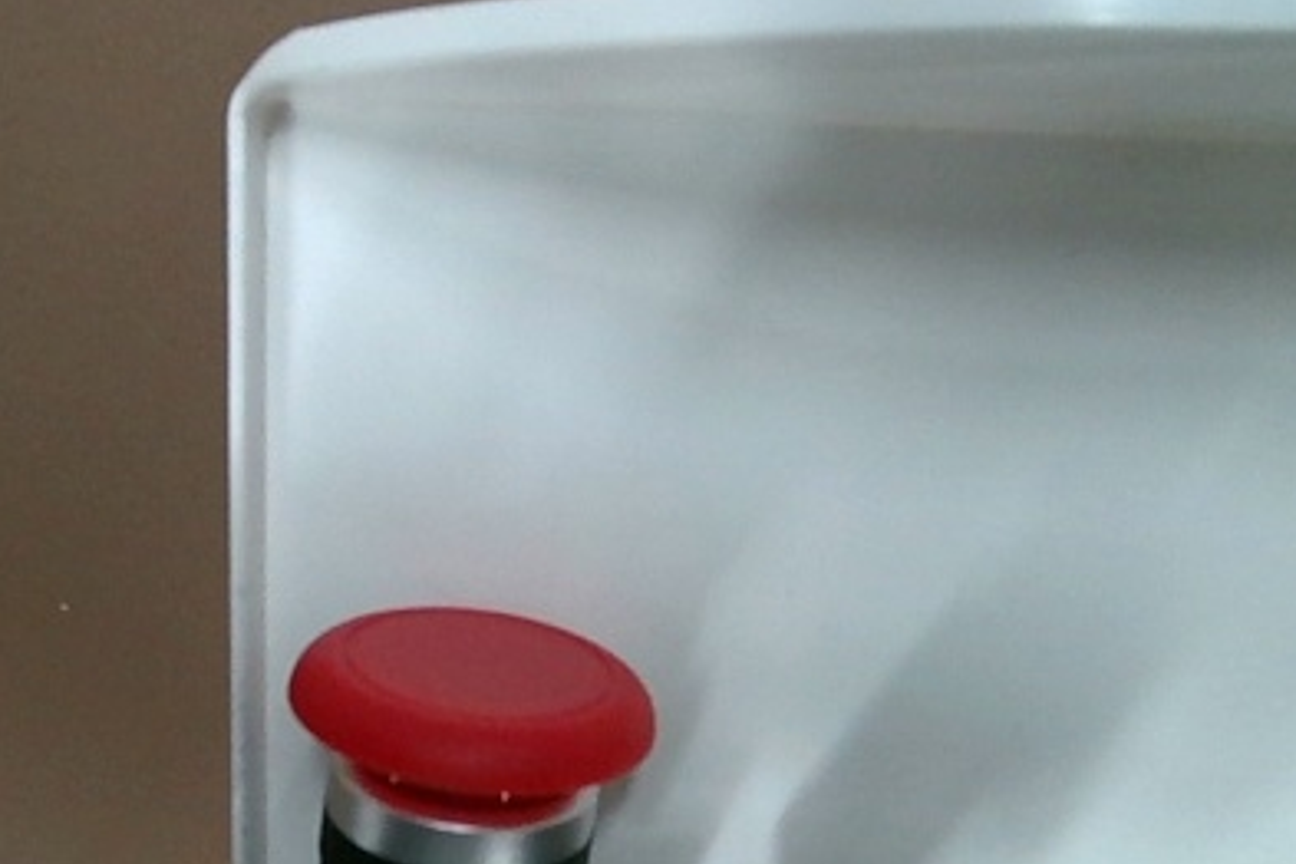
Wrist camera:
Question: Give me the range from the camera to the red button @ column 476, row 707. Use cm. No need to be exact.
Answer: 13 centimeters.

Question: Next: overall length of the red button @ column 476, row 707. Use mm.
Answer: 37 millimeters.

